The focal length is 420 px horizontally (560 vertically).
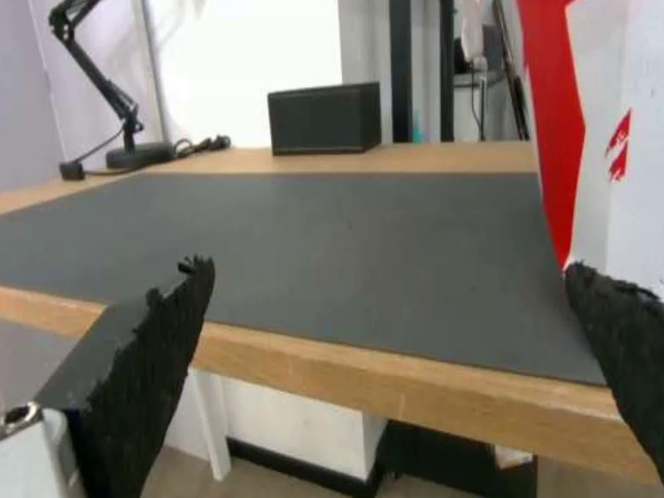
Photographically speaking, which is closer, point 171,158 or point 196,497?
point 171,158

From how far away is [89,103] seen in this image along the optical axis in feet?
4.14

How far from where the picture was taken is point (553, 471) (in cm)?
118.1

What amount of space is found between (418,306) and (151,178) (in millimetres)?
646

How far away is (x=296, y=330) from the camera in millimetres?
286

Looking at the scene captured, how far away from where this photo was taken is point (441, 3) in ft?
4.62

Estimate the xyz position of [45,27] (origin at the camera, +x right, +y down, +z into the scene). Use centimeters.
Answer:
(-81.4, -47.3, 127.1)

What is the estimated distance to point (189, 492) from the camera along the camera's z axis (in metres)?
1.30

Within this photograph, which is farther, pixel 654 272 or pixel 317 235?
pixel 317 235

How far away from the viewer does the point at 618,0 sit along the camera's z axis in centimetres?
18.3

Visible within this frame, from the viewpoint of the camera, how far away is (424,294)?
307 millimetres

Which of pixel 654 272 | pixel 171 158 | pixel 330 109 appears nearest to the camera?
pixel 654 272

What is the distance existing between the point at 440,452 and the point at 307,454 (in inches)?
15.66

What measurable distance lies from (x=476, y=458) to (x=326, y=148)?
31.59 inches

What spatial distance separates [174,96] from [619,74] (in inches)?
45.38

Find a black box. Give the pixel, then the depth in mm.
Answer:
(325, 120), 831 mm

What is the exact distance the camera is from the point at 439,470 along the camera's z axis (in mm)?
1175

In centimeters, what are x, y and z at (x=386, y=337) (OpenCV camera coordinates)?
(3.5, 4.3, 26.4)
